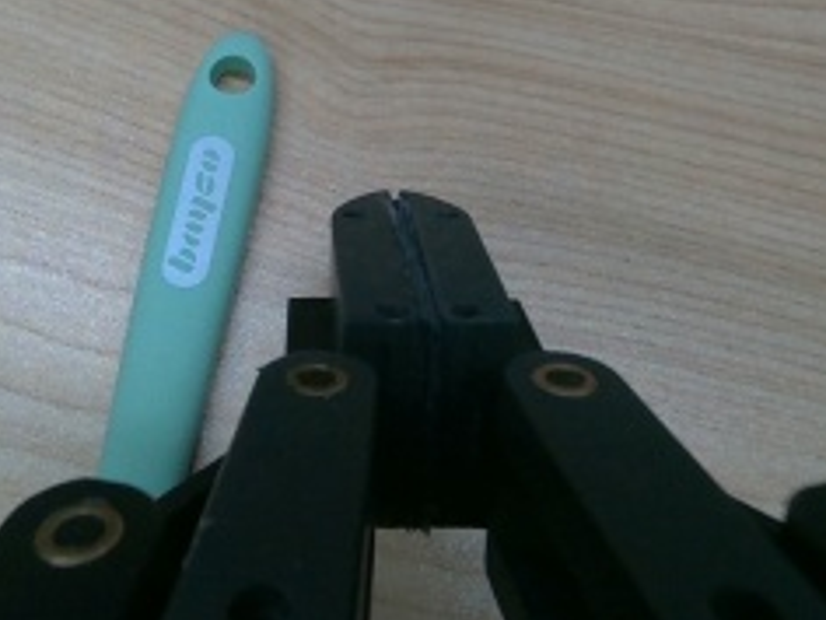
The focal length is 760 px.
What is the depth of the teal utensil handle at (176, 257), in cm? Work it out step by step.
Physical span ≈ 1.4 cm
Edge pixels: (144, 249), (236, 272)
Span in pixels = √((236 - 144)² + (272 - 249)²) = 95 px
Depth = focal length · physical span / span in pixels = 760 · 1.4 / 95 = 11.2 cm
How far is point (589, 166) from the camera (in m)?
0.129
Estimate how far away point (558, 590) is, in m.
0.063
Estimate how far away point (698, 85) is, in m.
0.135
